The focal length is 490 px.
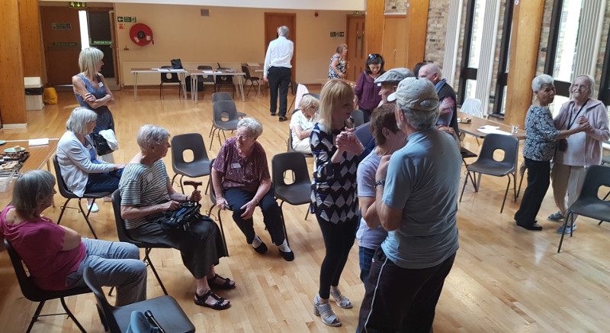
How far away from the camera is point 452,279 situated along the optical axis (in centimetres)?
420

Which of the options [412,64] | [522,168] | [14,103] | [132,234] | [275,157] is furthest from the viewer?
[412,64]

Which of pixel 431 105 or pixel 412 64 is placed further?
pixel 412 64

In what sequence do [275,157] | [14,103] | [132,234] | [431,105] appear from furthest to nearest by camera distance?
[14,103] > [275,157] > [132,234] > [431,105]

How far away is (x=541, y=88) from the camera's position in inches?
186

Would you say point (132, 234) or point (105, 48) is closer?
point (132, 234)

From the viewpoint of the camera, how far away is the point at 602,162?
596cm

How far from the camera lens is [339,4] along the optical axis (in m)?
13.0

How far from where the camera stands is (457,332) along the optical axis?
3.48 metres

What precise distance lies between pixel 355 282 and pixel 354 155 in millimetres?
1423

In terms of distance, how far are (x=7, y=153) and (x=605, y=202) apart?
5.80 m

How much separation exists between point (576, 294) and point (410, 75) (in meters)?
2.27

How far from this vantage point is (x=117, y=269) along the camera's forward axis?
3109 millimetres

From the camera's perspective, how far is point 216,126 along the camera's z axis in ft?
24.8

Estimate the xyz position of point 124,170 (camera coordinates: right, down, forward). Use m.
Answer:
(-1.33, 0.03, 3.58)

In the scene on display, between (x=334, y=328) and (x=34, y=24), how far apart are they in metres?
11.7

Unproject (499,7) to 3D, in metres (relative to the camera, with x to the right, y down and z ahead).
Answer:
(3.92, -3.20, 9.78)

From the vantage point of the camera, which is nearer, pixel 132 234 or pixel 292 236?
pixel 132 234

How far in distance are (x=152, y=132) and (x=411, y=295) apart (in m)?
2.20

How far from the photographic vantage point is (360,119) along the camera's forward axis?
679cm

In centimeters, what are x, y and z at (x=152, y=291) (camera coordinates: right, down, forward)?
(-122, 100, 389)

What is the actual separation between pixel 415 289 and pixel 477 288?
1939 mm

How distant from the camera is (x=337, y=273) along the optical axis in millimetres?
3439
